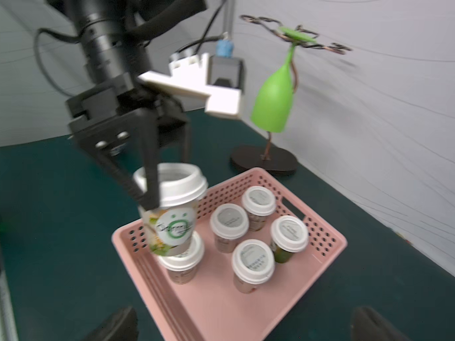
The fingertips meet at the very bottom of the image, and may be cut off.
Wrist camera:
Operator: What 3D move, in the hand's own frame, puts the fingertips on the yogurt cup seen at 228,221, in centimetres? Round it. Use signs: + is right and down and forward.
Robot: -3, 14, 29
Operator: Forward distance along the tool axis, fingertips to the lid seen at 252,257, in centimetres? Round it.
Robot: 23
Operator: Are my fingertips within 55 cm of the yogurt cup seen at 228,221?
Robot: yes
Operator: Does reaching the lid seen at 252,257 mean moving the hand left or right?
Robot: right
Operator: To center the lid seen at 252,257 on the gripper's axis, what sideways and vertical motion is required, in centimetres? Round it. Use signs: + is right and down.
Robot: 2, 17
